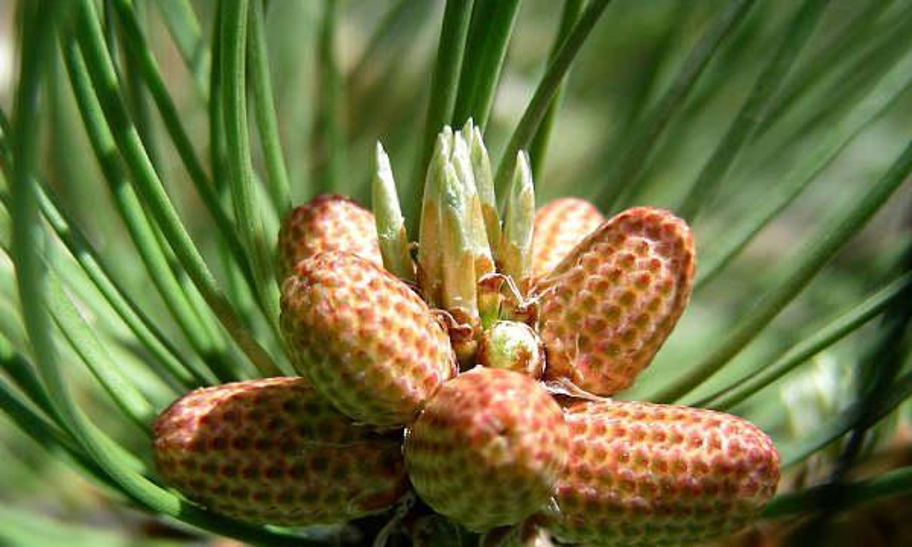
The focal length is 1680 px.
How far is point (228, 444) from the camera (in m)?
0.111
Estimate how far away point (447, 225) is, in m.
0.114
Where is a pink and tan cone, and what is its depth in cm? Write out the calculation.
Pixel: (275, 455)
Endpoints: (154, 430), (403, 479)
Apparent span = sqrt((403 - 154)^2 + (479 - 430)^2) = 254 px
True span: about 1.7 cm
Distance = focal length * true span / apparent span = 1680 * 1.7 / 254 = 11.2 cm
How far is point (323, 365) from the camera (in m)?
0.107
